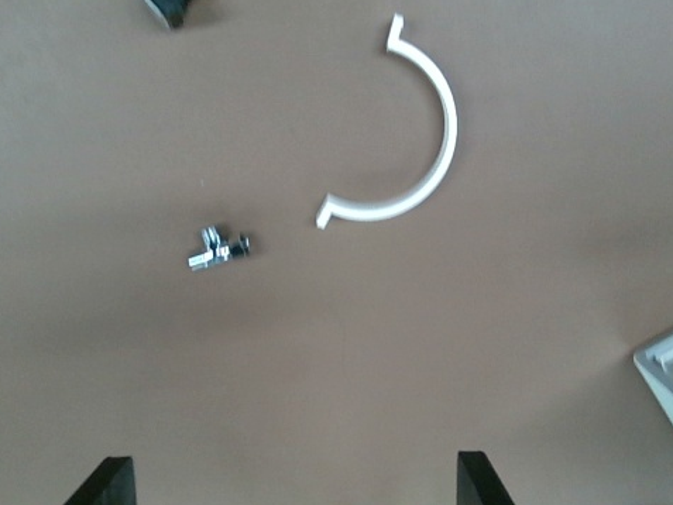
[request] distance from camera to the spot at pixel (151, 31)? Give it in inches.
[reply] Approx. 19.0 in
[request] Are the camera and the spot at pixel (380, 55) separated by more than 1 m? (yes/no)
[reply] No
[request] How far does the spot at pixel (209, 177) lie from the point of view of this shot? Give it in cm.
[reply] Approx. 52.0 cm
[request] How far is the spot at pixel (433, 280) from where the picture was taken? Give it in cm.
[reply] Approx. 55.0 cm
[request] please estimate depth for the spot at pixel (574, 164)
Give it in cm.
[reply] Approx. 51.5 cm
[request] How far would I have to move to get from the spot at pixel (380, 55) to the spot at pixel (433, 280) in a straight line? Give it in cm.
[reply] Approx. 22.0 cm
